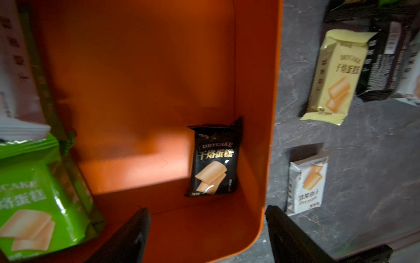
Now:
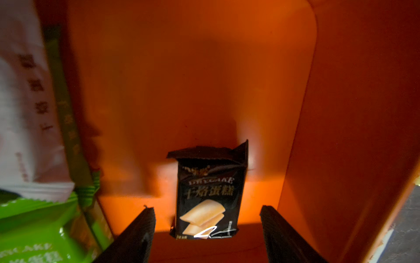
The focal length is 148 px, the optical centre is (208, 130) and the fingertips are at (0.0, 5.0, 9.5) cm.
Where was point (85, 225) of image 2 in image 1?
[66, 174]
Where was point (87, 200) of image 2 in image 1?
[65, 151]
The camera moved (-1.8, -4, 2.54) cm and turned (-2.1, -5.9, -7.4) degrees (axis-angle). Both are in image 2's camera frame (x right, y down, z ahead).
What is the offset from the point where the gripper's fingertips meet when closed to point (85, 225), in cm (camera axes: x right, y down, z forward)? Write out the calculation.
In image 1: (66, 174)
Lens distortion: small
With the camera's turn undone = (66, 174) rotated by (2.1, 5.9, 7.4) degrees = (90, 149)
Disparity in y = 149 - 225 = -76 px
Pixels from centre = 149 - 130 = 19 px
Depth = (focal length * move down - pixels from centre * move ahead) / disparity = (148 * (-4) - 19 * 2.54) / (-76) = (-592 - 48.26) / (-76) = -640.26 / (-76) = 8.4 cm
Right of the camera ~ -7.1 cm
Down from the camera ~ 5.1 cm
Offset = (right, down, depth) - fingertips = (-7.1, 5.1, 8.4) - (0.0, 5.0, 9.5) = (-7.1, 0.1, -1.1) cm
Is that point where the fingertips would close? no
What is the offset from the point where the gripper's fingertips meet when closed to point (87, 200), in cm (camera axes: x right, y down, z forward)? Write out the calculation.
In image 1: (65, 151)
Lens distortion: small
With the camera's turn undone = (65, 151) rotated by (2.1, 5.9, 7.4) degrees = (91, 128)
Disparity in y = 128 - 200 = -72 px
Pixels from centre = 128 - 130 = -2 px
Depth = (focal length * move down - pixels from centre * move ahead) / disparity = (148 * (-4) - (-2) * 2.54) / (-72) = (-592 - (-5.08)) / (-72) = -586.92 / (-72) = 8.2 cm
Right of the camera ~ -6.7 cm
Down from the camera ~ 3.6 cm
Offset = (right, down, depth) - fingertips = (-6.7, 3.6, 8.2) - (0.0, 5.0, 9.5) = (-6.7, -1.4, -1.3) cm
Is that point where the fingertips would close? no
